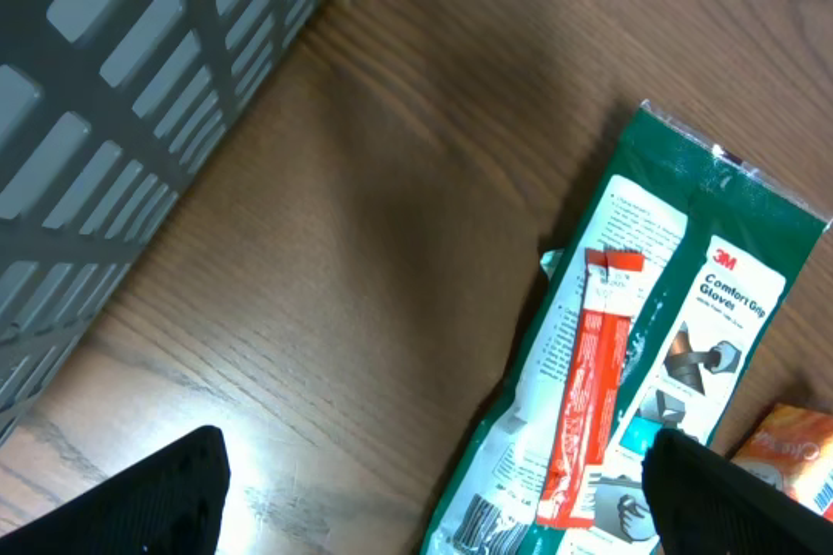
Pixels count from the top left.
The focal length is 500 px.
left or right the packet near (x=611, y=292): right
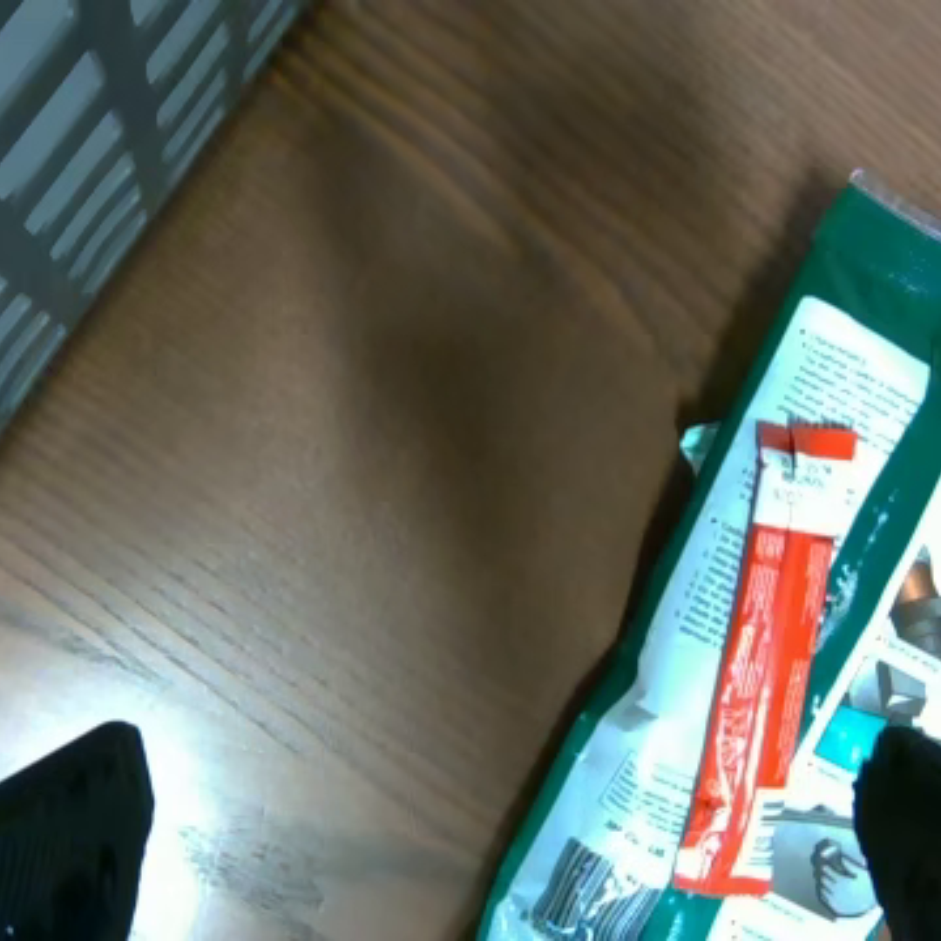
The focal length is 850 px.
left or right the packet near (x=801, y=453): right
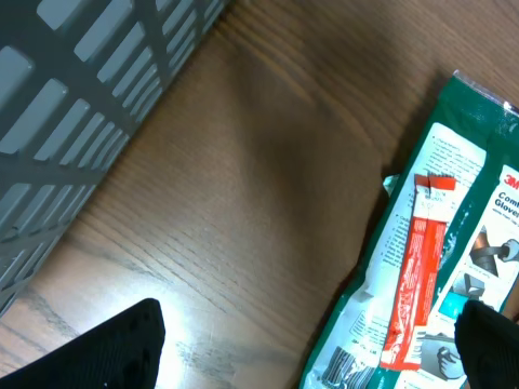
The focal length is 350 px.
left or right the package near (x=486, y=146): right
